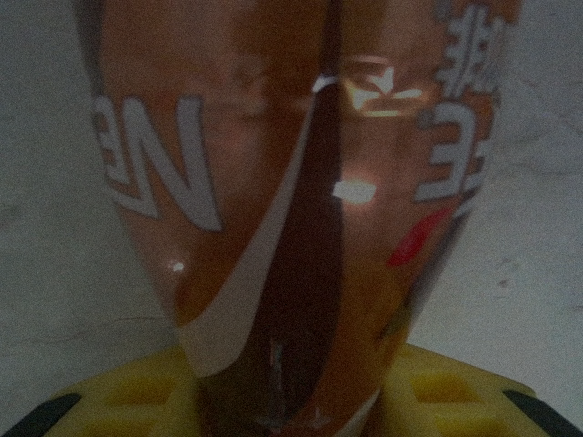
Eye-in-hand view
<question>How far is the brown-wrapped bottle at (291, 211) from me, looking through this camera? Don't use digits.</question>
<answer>Forty-six millimetres.</answer>
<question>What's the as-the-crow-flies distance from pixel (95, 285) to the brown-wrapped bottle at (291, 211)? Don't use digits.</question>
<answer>Sixty-one millimetres.</answer>
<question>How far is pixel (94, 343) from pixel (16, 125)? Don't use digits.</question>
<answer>Fifty-two millimetres.</answer>
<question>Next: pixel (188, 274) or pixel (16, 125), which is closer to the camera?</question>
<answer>Pixel (188, 274).</answer>
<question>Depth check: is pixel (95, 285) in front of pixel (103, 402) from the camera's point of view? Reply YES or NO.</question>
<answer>NO.</answer>
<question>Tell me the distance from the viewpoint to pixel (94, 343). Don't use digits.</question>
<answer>Eighty-six millimetres.</answer>
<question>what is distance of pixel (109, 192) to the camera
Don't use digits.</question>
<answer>Eighty millimetres.</answer>
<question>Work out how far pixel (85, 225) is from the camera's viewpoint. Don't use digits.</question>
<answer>Eighty millimetres.</answer>
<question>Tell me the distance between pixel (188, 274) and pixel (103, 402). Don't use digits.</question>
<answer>Twenty-nine millimetres.</answer>
